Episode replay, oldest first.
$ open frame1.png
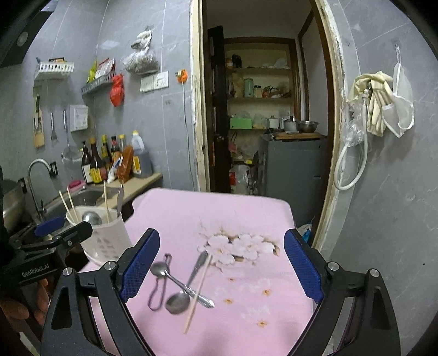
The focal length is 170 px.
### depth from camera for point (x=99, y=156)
83.2 cm

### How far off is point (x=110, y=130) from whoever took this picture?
86.4 cm

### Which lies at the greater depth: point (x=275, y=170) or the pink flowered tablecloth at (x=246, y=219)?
point (x=275, y=170)

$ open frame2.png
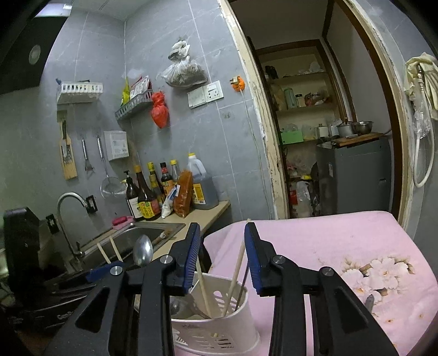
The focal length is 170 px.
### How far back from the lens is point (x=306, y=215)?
149.0 cm

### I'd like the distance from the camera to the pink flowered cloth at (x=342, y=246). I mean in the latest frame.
28.3 cm

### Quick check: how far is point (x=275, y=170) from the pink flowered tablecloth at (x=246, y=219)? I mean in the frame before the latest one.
75.3 cm

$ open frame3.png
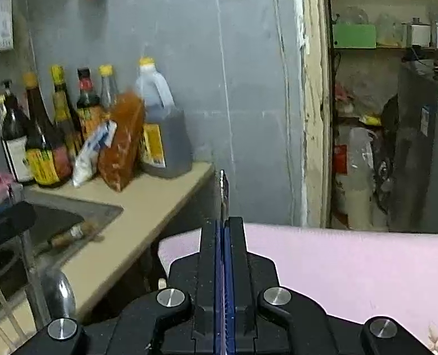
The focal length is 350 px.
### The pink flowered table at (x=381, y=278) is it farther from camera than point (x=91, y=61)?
no

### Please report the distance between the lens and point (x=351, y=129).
162.9 cm

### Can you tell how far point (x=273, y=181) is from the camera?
77.4 cm

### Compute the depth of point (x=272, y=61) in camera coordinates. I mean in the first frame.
159.0 cm

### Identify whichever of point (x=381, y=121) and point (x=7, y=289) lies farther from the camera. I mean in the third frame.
point (x=381, y=121)

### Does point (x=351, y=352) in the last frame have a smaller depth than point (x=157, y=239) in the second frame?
yes

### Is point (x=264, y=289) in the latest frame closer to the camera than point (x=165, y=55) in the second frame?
yes

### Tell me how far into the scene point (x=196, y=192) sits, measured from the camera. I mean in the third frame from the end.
57.3 cm

